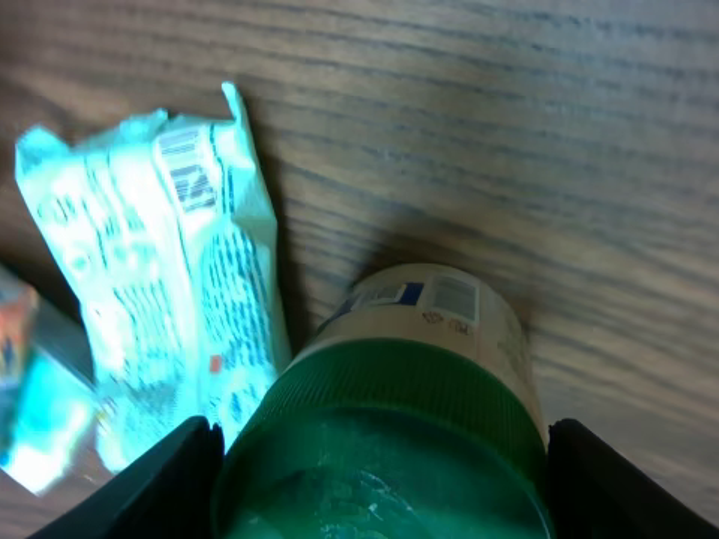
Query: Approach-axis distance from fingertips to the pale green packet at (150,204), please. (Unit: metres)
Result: 0.067
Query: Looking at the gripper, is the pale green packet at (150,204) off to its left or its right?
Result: left
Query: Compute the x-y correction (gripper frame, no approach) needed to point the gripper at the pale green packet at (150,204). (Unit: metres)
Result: 0.074 left, 0.028 up
